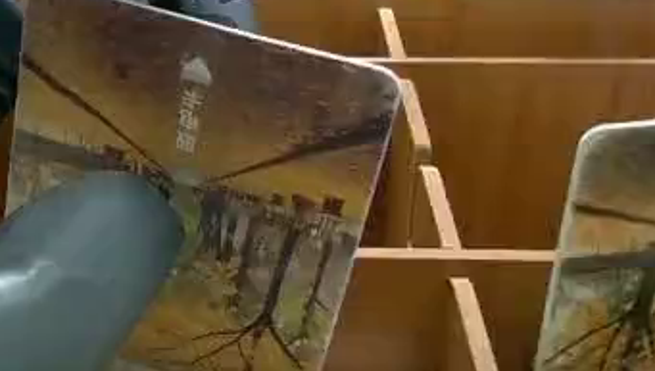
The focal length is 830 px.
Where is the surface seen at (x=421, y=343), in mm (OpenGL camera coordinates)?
(15, -27, -152)

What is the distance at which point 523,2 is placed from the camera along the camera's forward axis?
0.672ft

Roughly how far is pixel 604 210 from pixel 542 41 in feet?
0.290

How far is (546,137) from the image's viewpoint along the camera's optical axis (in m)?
0.198

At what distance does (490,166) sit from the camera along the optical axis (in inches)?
7.86

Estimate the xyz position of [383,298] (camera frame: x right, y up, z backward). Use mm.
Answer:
(9, -19, -147)

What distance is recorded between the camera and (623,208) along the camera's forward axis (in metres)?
0.131

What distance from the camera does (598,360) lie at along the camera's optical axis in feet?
0.488

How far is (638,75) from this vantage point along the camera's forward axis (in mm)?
193

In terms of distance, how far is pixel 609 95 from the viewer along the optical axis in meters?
0.194

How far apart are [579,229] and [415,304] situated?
31mm

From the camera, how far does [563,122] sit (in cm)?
19.6
